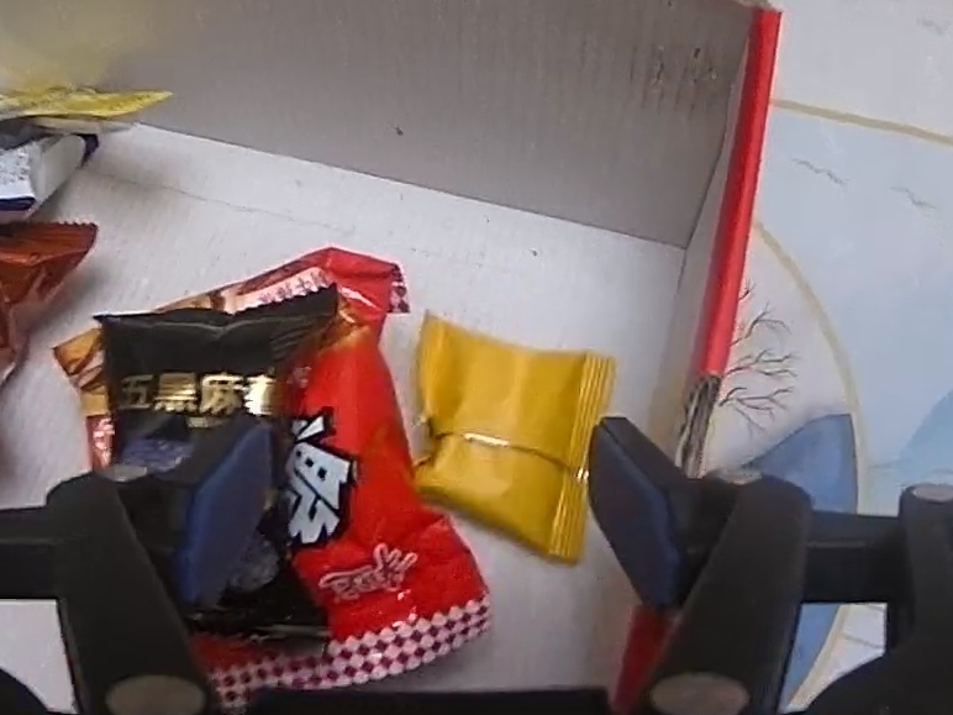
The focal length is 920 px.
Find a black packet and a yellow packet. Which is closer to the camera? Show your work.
Black packet: pixel (187, 369), depth ≈ 19.0 cm
Yellow packet: pixel (509, 414), depth ≈ 23.6 cm
Compare the depths: 19.0 < 23.6
Answer: black packet
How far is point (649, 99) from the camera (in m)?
0.235
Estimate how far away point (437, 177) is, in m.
0.294
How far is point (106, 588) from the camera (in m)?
0.071
